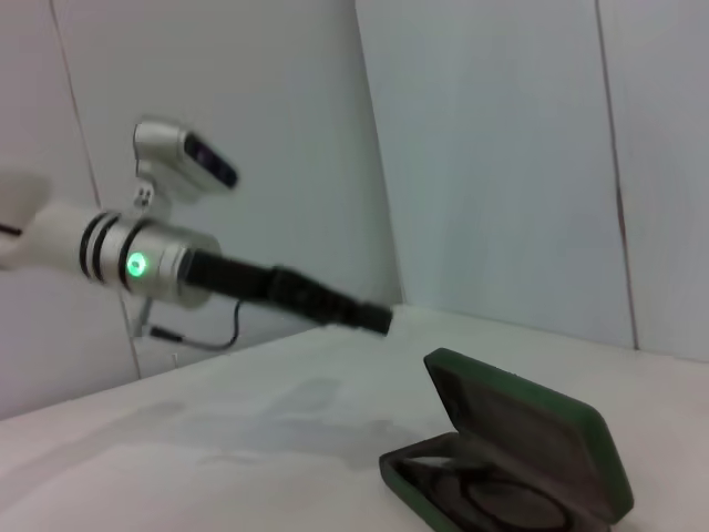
Query: For this photo, is the surface at (181,330) or the surface at (367,379) closer to the camera? Answer in a sentence.
Result: Between the surface at (181,330) and the surface at (367,379), the one more in the foreground is the surface at (367,379).
Query: If I'm looking through this camera, how far away is the surface at (447,133)? No need to be exact. Answer in a sentence.
Result: From the lens, the surface at (447,133) is about 31 in away.
Query: If I'm looking through this camera, how far away is the surface at (238,416)? No need to be exact. Answer in a sentence.
Result: The surface at (238,416) lies at roughly 25 in from the camera.
Query: For this image, is the camera closer to the surface at (79,49) or not, when compared with the surface at (514,389)?
Result: No
